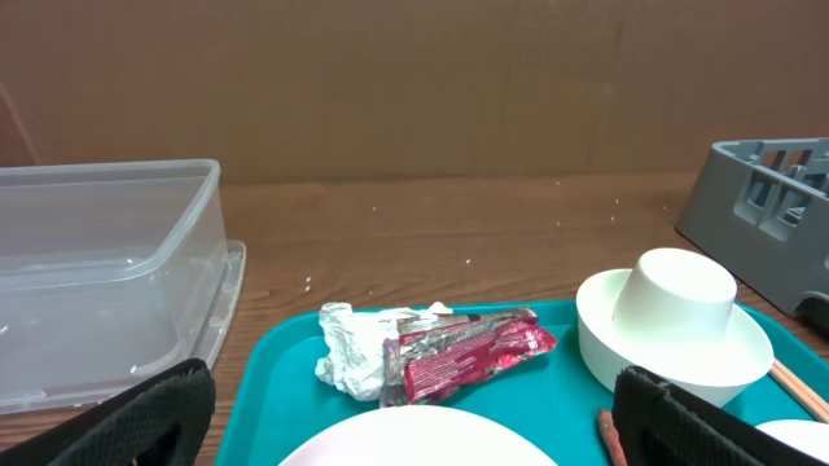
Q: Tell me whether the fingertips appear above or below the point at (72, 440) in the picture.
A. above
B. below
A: A
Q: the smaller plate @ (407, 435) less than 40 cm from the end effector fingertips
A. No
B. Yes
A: B
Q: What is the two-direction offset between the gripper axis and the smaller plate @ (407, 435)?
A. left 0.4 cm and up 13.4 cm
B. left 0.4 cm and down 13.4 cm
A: B
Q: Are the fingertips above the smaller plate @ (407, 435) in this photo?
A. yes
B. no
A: A
